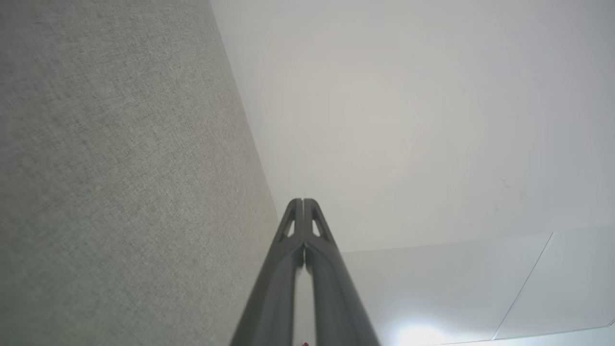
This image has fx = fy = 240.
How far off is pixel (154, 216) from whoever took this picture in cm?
17.7 centimeters
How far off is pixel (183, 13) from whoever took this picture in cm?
25.3 centimeters
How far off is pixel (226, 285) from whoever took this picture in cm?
26.0 centimeters
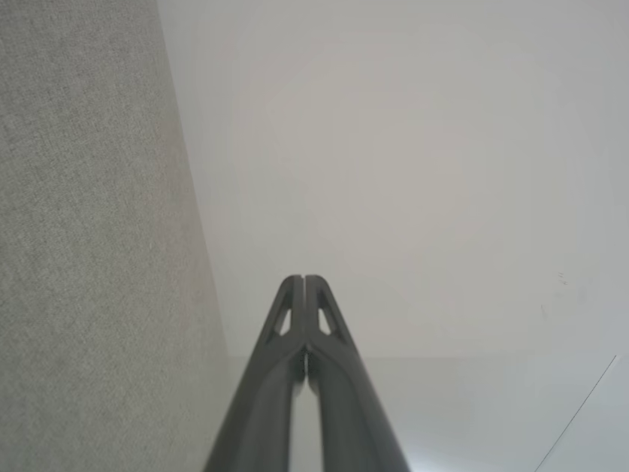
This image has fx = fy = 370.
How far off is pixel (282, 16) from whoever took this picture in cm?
44.0 centimeters
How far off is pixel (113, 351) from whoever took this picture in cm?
23.8 centimeters
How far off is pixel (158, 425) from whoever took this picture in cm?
30.7 centimeters
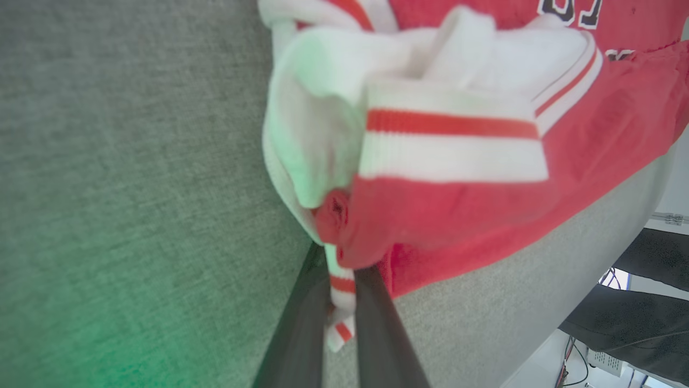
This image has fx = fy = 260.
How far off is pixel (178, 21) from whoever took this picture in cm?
7.0 centimeters
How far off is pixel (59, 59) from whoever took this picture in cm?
6.1 centimeters
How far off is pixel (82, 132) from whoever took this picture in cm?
6.5 centimeters
